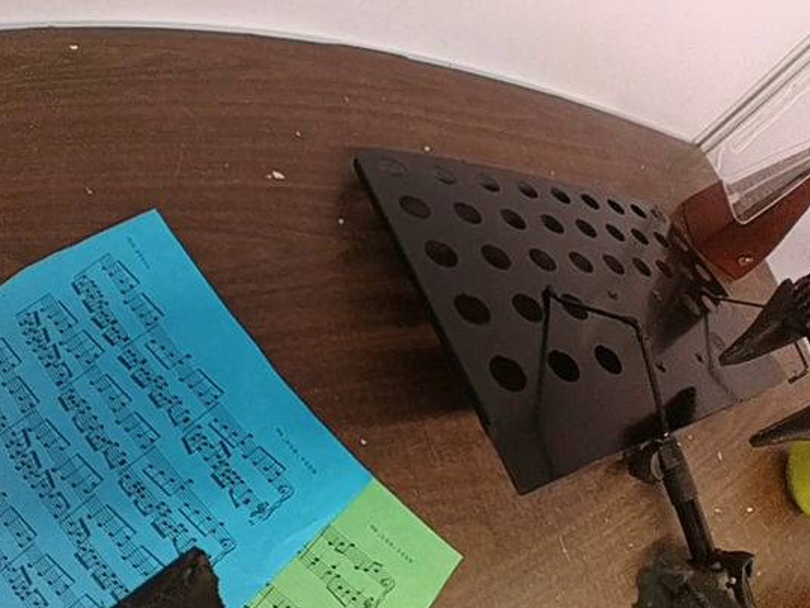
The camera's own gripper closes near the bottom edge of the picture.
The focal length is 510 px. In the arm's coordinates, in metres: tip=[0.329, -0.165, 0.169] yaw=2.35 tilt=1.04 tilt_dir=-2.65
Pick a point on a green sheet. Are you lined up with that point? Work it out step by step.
Green sheet: at (345, 587)
Going straight down, the gripper lands at: (287, 590)
Error right in the picture ≈ 0.029 m
Error up in the picture ≈ 0.004 m
Picture right, in the arm's axes = (cos(yaw), sin(yaw)) = (cos(2.35), sin(2.35)) = (-0.703, 0.711)
Picture up, in the arm's axes = (-sin(yaw), cos(yaw)) = (-0.711, -0.703)
Move = error right · picture right + error up · picture up = 0.029 · (-0.703, 0.711) + 0.004 · (-0.711, -0.703) = (-0.023, 0.018) m
Goal = tip + move = (0.329, -0.165) + (-0.023, 0.018) = (0.306, -0.147) m
Distance to move = √((-0.023)² + 0.018²) = 0.029 m
Lined up (within 0.02 m)? 0.029 ≥ 0.02, so no
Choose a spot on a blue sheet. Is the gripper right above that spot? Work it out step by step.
Blue sheet: at (97, 401)
Going straight down, the gripper lands at: (287, 590)
Error right in the picture ≈ -0.109 m
Error up in the picture ≈ 0.075 m
Picture right, in the arm's axes = (cos(yaw), sin(yaw)) = (cos(2.35), sin(2.35)) = (-0.703, 0.711)
Picture up, in the arm's axes = (-sin(yaw), cos(yaw)) = (-0.711, -0.703)
Move = error right · picture right + error up · picture up = -0.109 · (-0.703, 0.711) + 0.075 · (-0.711, -0.703) = (0.023, -0.130) m
Goal = tip + move = (0.329, -0.165) + (0.023, -0.130) = (0.352, -0.295) m
Distance to move = √(0.023² + (-0.130)²) = 0.132 m
Lined up (within 0.02 m)? 0.132 ≥ 0.02, so no
